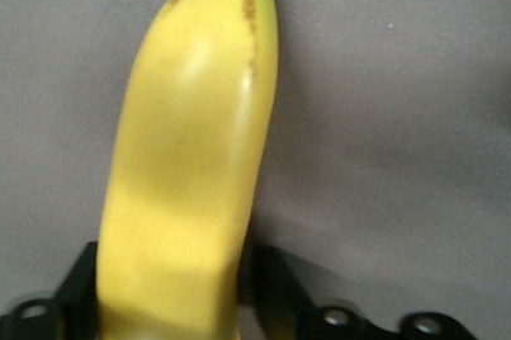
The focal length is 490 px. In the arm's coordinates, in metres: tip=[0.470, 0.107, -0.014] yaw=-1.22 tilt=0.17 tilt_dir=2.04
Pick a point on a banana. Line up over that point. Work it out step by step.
Banana: at (193, 145)
Where the gripper would land: (184, 285)
Gap right in the picture ≈ 0.012 m
Gap up in the picture ≈ 0.055 m
Picture right, in the arm's axes = (cos(yaw), sin(yaw)) = (cos(-1.22), sin(-1.22)) = (0.344, -0.939)
Picture up, in the arm's axes = (-sin(yaw), cos(yaw)) = (0.939, 0.344)
Move = gap right × picture right + gap up × picture up = 0.012 × (0.344, -0.939) + 0.055 × (0.939, 0.344) = (0.056, 0.008) m
New position = tip + move = (0.470, 0.107) + (0.056, 0.008) = (0.526, 0.115) m
Distance to move = √(0.056² + 0.008²) = 0.057 m
Lined up before the move (within 0.02 m)? 0.057 ≥ 0.02, so no
